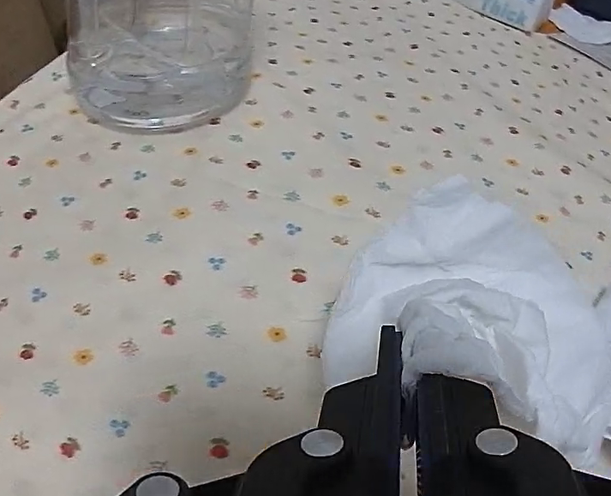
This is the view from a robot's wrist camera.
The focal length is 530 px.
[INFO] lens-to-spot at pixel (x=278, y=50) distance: 14.7in.
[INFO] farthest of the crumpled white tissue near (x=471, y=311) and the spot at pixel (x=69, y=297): The spot at pixel (x=69, y=297).
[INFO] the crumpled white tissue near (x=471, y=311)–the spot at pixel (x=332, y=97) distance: 9.7in.
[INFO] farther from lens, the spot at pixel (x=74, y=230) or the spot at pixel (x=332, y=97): The spot at pixel (x=332, y=97).
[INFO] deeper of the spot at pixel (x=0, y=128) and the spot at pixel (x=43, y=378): The spot at pixel (x=0, y=128).
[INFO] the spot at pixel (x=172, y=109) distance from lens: 11.4in.
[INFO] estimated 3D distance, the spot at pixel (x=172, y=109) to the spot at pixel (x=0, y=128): 4.5in.
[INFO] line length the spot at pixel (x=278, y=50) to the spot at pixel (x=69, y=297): 9.7in.
